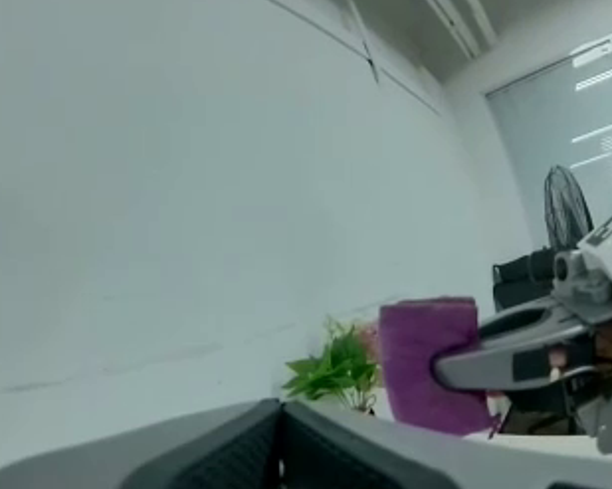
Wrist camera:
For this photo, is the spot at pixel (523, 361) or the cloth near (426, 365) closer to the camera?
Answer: the spot at pixel (523, 361)
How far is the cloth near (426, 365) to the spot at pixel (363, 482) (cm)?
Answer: around 14.5 centimeters
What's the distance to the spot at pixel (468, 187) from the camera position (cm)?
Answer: around 196.4 centimeters
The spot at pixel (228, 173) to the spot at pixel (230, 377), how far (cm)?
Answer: around 40.7 centimeters
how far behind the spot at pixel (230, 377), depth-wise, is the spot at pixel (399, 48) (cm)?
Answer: around 139.8 centimeters
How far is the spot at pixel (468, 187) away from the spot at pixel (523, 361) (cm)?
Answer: around 212.6 centimeters
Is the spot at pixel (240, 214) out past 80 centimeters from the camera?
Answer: nope
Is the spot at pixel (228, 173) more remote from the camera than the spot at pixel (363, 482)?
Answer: yep
